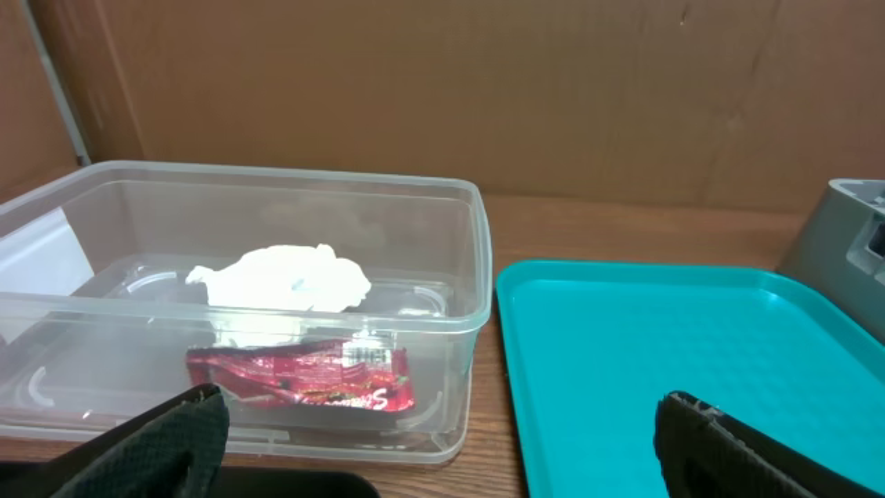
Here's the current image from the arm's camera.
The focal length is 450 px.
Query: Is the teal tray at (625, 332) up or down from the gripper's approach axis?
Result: Down.
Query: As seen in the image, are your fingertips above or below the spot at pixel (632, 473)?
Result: Above.
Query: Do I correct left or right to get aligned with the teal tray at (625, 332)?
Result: Right.
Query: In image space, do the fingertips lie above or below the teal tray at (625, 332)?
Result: Below.
